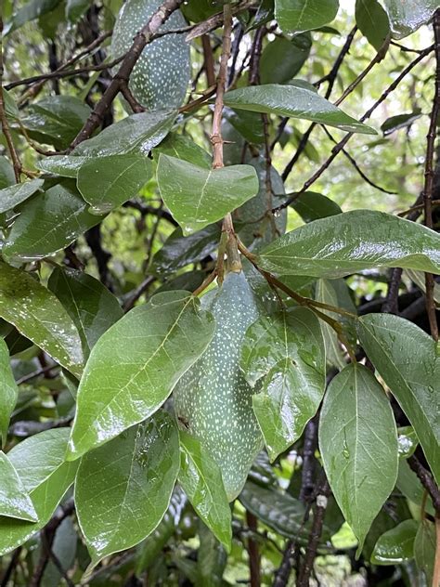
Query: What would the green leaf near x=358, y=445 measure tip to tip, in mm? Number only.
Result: 76
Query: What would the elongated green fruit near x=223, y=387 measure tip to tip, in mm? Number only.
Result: 93
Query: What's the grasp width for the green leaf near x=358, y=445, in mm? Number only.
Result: 31
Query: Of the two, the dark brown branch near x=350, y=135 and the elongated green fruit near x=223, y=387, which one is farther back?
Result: dark brown branch
